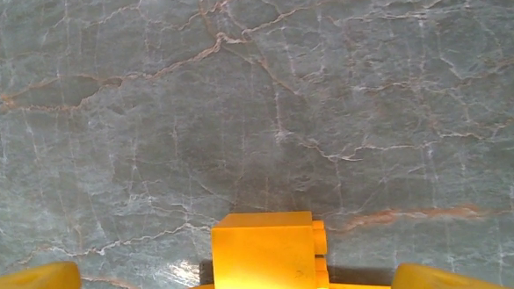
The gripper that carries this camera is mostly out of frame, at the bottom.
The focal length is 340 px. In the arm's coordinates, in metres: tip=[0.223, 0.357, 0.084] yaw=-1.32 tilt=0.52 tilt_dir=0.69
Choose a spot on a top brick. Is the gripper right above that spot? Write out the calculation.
Top brick: pixel (264, 261)
Going straight down, the gripper lands at: (259, 246)
Offset right in the picture ≈ 0.002 m
Offset up in the picture ≈ -0.006 m
Picture right, in the arm's axes = (cos(yaw), sin(yaw)) = (cos(-1.32), sin(-1.32)) = (0.248, -0.969)
Picture up, in the arm's axes = (-sin(yaw), cos(yaw)) = (0.969, 0.248)
Move = offset right × picture right + offset up × picture up = 0.002 × (0.248, -0.969) + (-0.006) × (0.969, 0.248) = (-0.005, -0.003) m
Target = tip + move = (0.223, 0.357) + (-0.005, -0.003) = (0.218, 0.354) m
Distance to move = √((-0.005)² + (-0.003)²) = 0.006 m
Lined up (within 0.02 m)? 0.006 < 0.02, so yes
